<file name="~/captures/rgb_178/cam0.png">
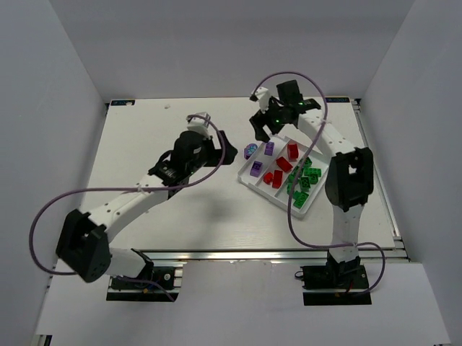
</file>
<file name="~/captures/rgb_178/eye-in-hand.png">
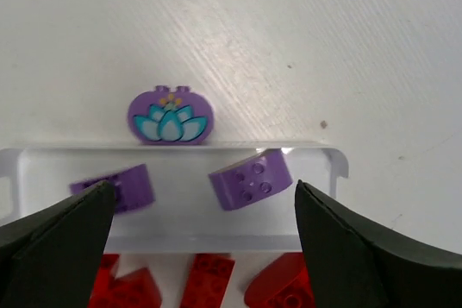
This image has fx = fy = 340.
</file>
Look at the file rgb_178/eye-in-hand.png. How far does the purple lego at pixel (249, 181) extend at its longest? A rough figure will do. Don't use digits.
six centimetres
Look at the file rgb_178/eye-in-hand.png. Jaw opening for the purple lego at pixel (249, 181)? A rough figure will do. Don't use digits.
three centimetres
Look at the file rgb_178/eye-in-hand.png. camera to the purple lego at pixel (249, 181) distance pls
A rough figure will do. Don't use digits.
twenty-six centimetres
